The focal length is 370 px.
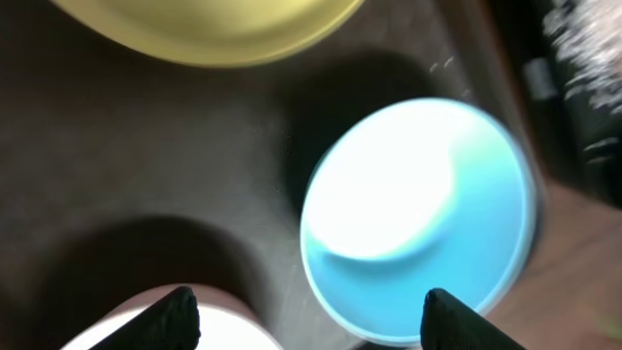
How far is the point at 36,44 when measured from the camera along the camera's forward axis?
0.550 feet

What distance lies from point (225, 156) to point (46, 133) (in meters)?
0.085

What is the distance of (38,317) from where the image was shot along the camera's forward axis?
185 millimetres

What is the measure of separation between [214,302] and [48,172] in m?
0.103

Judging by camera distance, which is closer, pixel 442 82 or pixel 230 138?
pixel 230 138

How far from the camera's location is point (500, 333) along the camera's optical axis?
6.8 centimetres

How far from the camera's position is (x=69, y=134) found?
17.6cm

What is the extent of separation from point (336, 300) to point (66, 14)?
0.613 feet

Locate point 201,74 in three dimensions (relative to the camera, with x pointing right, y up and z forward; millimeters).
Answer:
(-55, 51, 186)

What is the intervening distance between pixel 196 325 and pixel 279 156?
0.118 metres

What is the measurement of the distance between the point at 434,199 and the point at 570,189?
10.7cm

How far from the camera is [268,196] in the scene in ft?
0.669

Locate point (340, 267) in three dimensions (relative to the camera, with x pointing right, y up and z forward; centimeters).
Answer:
(1.7, -5.3, 21.3)

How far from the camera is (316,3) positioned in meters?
0.190

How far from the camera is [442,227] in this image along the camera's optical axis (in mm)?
225

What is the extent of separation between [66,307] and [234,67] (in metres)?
0.152

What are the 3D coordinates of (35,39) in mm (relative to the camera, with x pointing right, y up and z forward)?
(-127, 63, 167)

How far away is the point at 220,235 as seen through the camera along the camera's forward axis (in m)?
0.201

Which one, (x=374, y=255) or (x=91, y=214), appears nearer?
(x=91, y=214)

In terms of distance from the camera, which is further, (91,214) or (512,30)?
(512,30)

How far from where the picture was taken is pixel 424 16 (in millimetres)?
210
